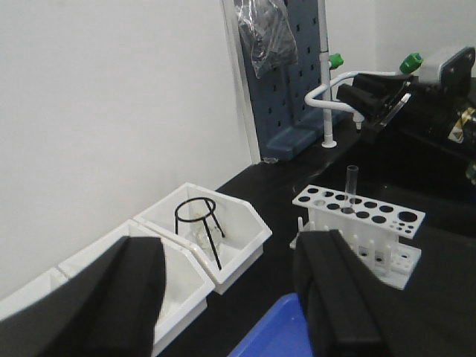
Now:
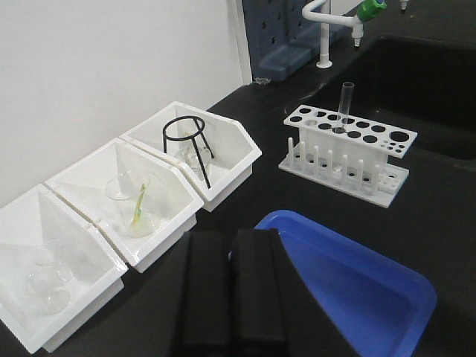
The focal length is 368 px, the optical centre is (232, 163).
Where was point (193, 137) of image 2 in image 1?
[204, 218]
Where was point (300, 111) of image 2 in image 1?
[308, 191]
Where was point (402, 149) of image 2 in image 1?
[412, 229]
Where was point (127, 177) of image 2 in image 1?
hidden
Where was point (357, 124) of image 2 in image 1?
[365, 204]
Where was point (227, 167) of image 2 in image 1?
[238, 247]
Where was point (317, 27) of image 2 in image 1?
[320, 110]
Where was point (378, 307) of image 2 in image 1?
out of view
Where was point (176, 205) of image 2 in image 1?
[187, 288]
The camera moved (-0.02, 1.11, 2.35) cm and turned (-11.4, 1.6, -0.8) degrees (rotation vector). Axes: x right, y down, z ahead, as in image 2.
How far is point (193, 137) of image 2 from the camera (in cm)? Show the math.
In image 1: (204, 218)
Lens distortion: small
Without the rotation = (204, 218) rotated by (11.4, -1.6, 0.8) degrees = (194, 144)
Shift in y = 144 − 137 = 7 px, too small to triangulate
Depth by eye ≈ 64.1 cm
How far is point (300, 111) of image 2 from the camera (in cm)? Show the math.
In image 1: (308, 191)
Lens distortion: small
Without the rotation = (308, 191) rotated by (11.4, -1.6, 0.8) degrees = (298, 119)
Shift in y = 119 − 111 = 8 px, too small to triangulate
Depth by eye ≈ 72.5 cm
